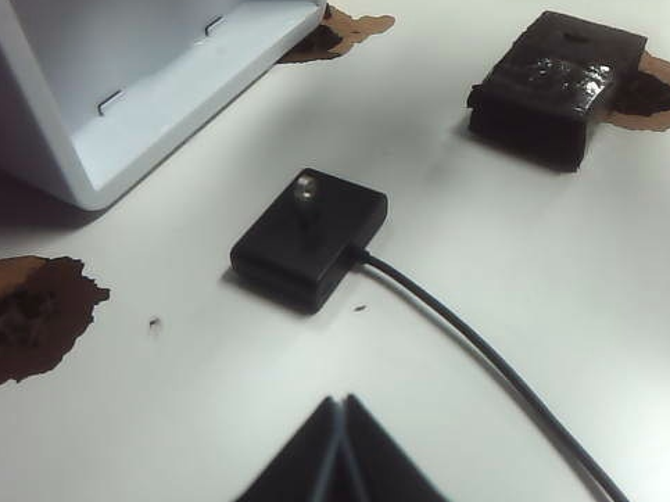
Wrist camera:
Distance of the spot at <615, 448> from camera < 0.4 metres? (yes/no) Yes
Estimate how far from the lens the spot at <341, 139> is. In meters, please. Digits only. 0.387
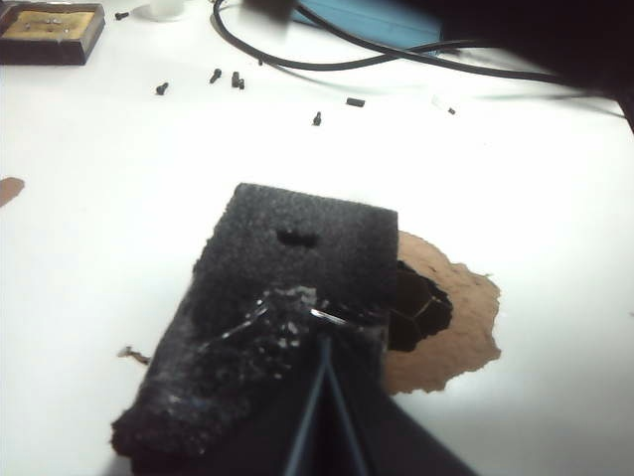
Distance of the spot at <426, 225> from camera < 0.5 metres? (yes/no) Yes
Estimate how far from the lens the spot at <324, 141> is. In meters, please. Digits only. 0.266
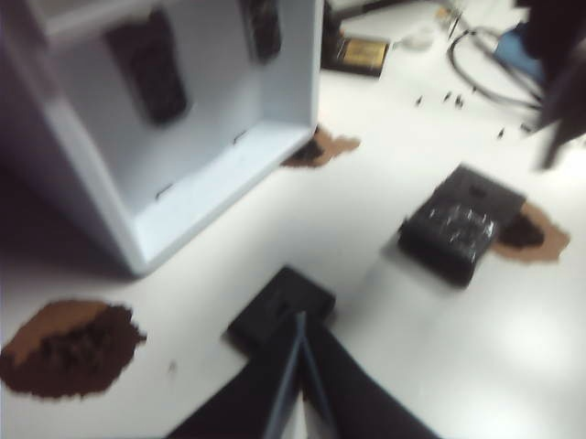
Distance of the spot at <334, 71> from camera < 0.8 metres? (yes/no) Yes
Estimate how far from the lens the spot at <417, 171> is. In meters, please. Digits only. 0.436
